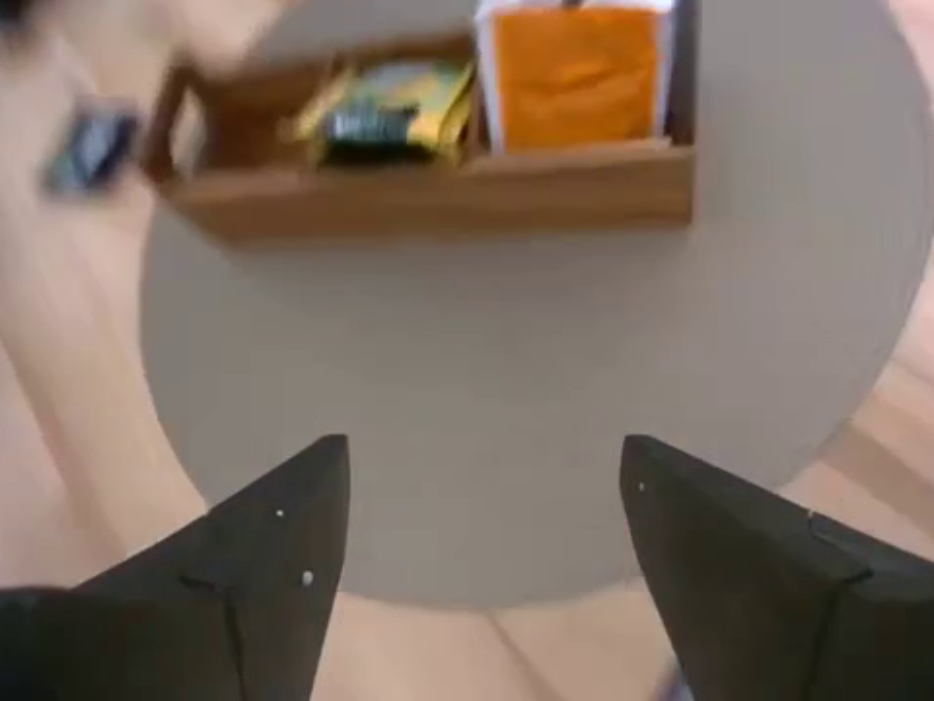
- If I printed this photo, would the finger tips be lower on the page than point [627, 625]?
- no
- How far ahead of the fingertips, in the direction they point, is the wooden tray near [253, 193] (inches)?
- 7.6 inches
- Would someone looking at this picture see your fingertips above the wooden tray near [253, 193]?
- no
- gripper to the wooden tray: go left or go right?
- left
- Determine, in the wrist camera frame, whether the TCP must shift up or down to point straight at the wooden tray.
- up
